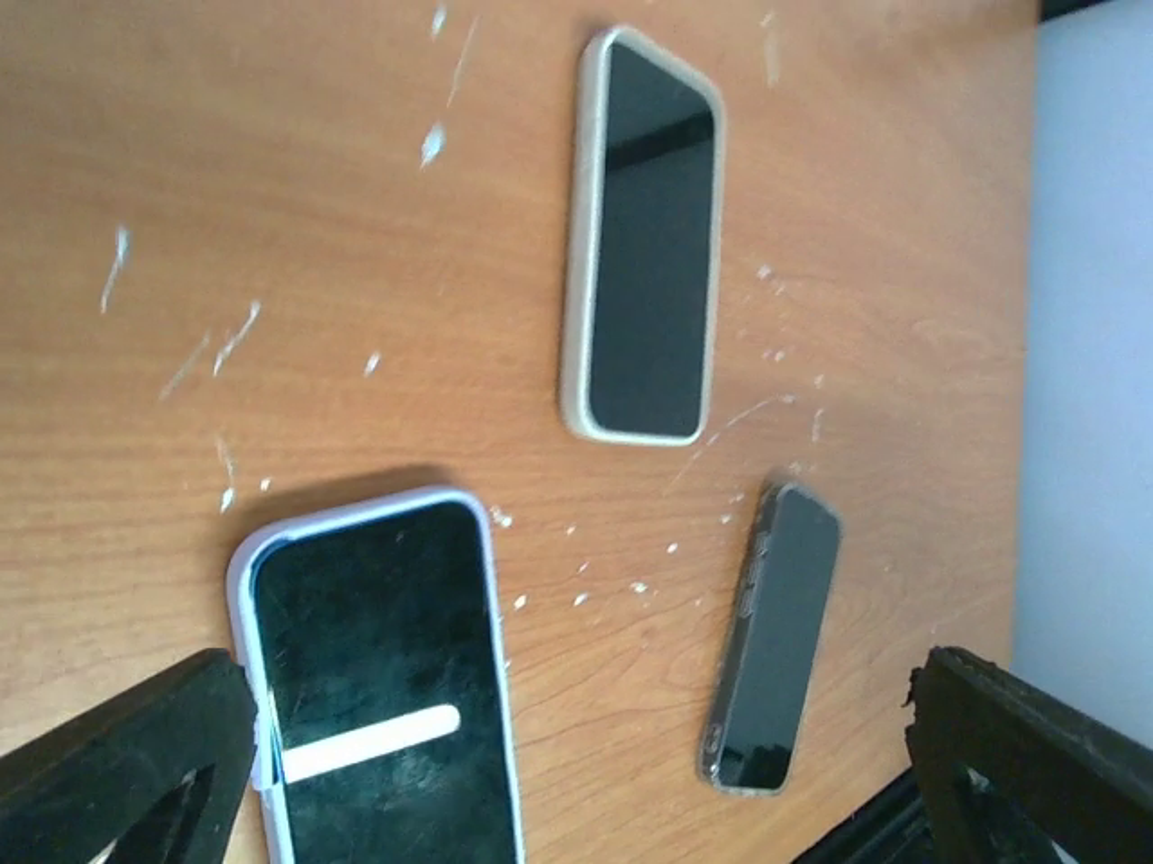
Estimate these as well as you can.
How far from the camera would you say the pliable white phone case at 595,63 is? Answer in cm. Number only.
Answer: 25.0
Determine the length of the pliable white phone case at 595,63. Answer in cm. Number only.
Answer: 15.4
